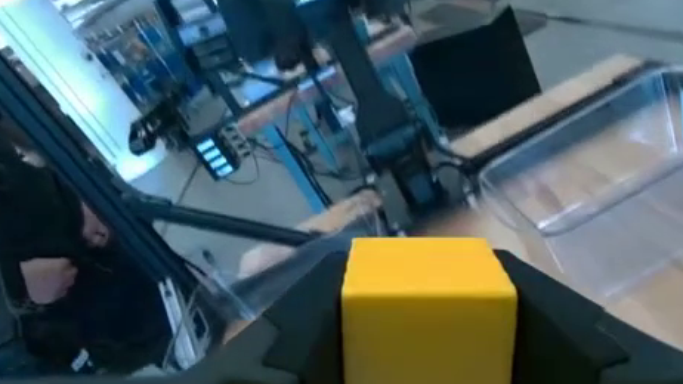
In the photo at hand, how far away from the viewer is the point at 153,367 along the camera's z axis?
28.22 inches

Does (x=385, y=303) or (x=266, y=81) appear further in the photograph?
(x=266, y=81)

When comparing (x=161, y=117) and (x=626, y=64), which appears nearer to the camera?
(x=626, y=64)

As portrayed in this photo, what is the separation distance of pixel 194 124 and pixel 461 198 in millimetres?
1536

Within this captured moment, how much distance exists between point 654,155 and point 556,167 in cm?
11.3

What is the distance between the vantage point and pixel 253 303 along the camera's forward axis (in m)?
0.70

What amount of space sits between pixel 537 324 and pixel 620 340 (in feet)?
0.04

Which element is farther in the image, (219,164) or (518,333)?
(219,164)

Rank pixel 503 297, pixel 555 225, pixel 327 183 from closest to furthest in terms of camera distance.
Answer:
pixel 503 297
pixel 555 225
pixel 327 183

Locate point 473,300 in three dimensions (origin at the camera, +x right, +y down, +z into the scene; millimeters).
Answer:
(22, 18, 77)

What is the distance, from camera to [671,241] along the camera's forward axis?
41.1 centimetres

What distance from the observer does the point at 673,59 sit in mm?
2187

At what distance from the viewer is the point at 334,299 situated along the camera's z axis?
8.0 centimetres

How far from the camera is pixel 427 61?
8.260 feet

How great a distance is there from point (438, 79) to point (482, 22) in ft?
1.21

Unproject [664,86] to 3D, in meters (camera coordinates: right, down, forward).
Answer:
(0.345, -0.113, 0.481)

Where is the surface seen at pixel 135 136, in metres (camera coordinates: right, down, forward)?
(-0.717, -0.194, 1.730)

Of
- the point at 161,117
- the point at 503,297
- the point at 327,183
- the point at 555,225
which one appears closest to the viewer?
the point at 503,297

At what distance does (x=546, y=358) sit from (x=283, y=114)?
1830 millimetres

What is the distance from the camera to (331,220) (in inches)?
30.59

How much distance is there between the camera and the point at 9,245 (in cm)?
72.4

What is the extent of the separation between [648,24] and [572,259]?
293.7cm

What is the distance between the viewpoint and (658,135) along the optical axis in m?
0.52
